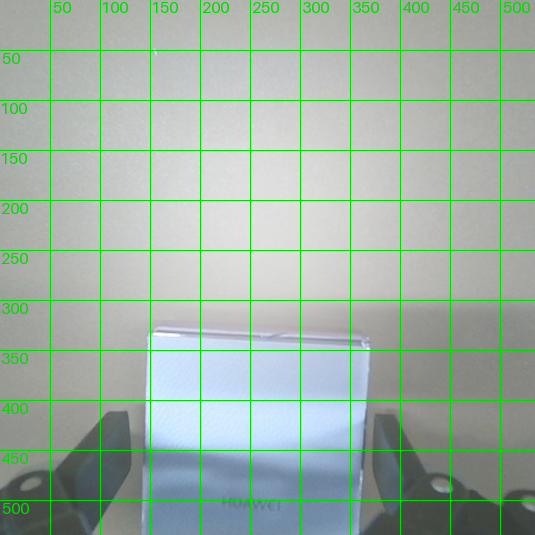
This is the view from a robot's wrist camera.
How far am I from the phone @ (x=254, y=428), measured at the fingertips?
~2.9 cm
